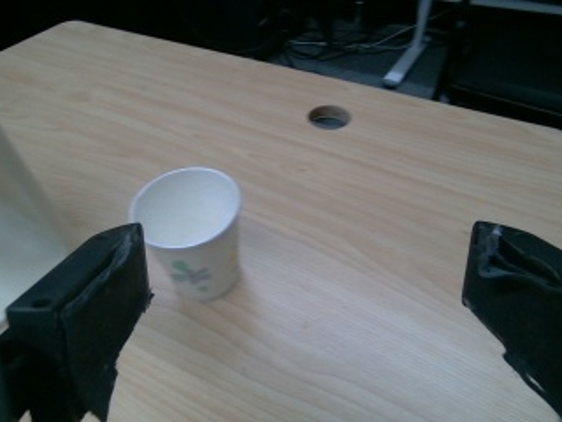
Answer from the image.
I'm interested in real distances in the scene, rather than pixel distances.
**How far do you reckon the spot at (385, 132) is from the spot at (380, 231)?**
around 14.3 centimeters

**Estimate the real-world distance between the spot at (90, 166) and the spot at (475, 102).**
around 92.1 centimeters

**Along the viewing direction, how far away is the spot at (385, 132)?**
around 42.6 centimeters

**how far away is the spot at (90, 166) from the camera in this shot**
around 40.2 centimeters

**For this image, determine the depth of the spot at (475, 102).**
around 96.7 centimeters

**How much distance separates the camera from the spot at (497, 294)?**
around 8.1 centimeters

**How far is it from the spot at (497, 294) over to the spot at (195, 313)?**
around 23.8 centimeters

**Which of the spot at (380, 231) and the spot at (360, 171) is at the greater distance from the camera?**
the spot at (360, 171)

